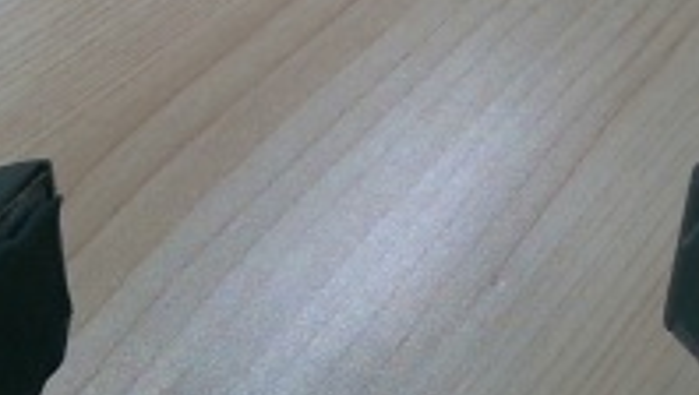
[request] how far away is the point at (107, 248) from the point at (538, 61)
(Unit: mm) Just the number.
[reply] 101
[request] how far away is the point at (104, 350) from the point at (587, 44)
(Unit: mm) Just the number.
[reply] 123
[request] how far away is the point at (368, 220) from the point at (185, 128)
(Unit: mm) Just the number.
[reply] 44
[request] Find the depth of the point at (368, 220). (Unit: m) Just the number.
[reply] 0.151
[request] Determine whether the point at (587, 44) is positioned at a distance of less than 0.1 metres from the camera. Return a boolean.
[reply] false
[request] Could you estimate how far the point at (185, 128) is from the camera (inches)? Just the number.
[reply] 6.3
